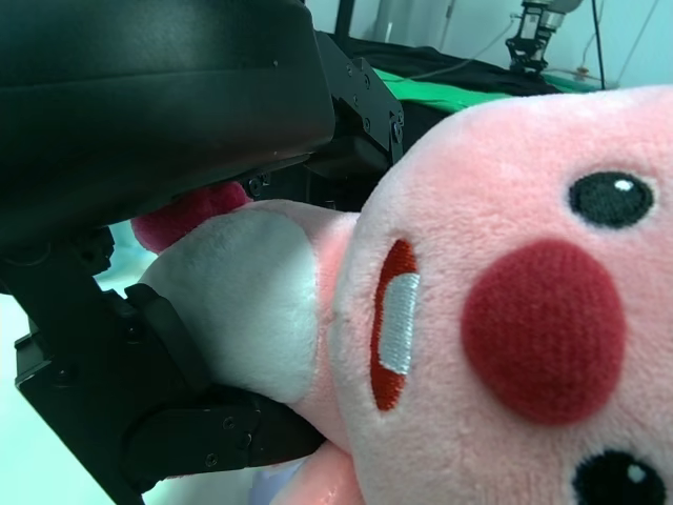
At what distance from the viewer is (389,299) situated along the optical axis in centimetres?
7.2

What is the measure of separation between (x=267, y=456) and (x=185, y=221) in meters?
0.058

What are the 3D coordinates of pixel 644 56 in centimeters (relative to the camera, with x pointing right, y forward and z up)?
(126.4, 172.8, 82.3)

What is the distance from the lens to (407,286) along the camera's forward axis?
0.070 meters

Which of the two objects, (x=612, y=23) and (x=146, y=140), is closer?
(x=146, y=140)

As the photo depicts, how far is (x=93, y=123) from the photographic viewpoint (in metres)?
0.057

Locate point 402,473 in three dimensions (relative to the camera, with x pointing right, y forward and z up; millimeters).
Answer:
(10, 67, -36)

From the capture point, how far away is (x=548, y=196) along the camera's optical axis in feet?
0.206

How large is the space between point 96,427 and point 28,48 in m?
0.064

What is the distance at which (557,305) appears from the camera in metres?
0.056

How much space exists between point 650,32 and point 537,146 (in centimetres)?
222.5

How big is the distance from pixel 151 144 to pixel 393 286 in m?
0.044

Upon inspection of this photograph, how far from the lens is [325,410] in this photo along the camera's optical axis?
86mm

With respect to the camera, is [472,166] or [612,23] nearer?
[472,166]

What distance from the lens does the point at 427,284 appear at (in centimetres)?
6.8

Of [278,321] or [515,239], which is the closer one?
[515,239]

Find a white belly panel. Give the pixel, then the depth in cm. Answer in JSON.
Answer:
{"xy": [243, 305], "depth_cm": 9.0}

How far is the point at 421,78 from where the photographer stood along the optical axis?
2.938ft
